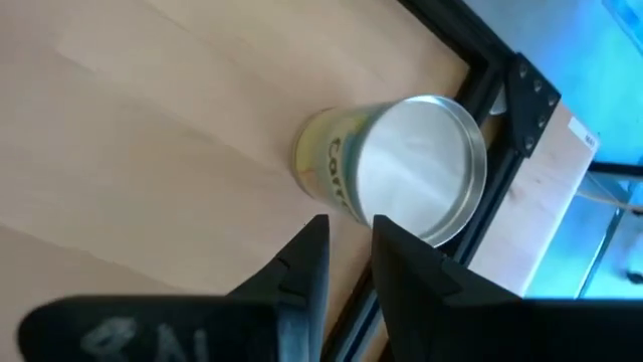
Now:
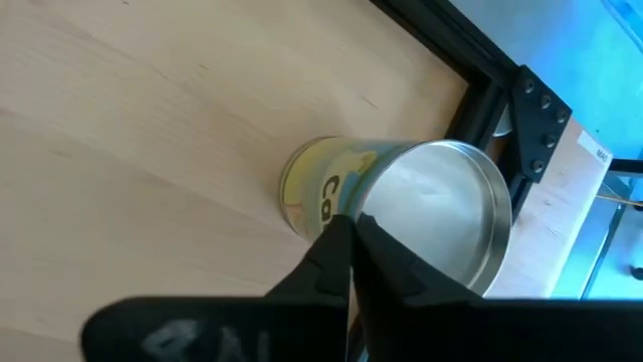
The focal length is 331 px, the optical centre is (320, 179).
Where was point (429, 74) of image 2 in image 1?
[435, 57]
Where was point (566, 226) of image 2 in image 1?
[555, 204]
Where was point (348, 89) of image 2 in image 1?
[364, 66]
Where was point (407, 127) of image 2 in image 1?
hidden
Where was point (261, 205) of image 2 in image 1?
[286, 161]
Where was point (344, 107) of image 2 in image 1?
[360, 80]
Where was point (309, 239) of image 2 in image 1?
[329, 186]
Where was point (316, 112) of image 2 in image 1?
[336, 83]
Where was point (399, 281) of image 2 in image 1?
on the gripper
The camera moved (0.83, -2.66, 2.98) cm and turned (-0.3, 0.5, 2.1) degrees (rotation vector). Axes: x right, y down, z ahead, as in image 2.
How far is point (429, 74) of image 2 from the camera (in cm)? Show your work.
Match in image 1: (435, 57)
Lens distortion: small
Without the rotation = (435, 57) rotated by (0.3, -0.5, -2.1) degrees = (427, 51)
Disparity in y = 51 - 74 = -23 px
Pixels from centre = 51 - 179 = -128 px
Depth = (focal length * move down - pixels from centre * move ahead) / disparity = (331 * (-2.66) - (-128) * 2.98) / (-23) = (-880.46 - (-381.44)) / (-23) = -499.02 / (-23) = 21.7 cm
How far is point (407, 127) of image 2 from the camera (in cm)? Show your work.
Match in image 1: hidden, so can't triangulate
Estimated depth ≈ 21.0 cm
